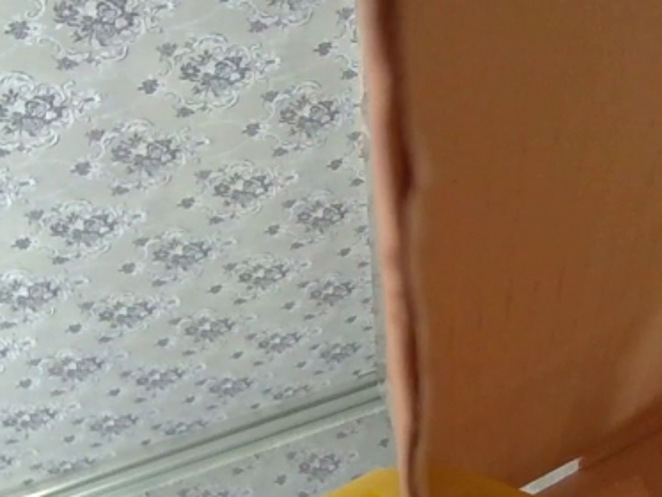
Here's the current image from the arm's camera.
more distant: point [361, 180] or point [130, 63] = Point [361, 180].
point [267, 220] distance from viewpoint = 63.1 centimeters.
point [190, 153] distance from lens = 55.8 centimeters.
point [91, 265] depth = 61.1 centimeters.
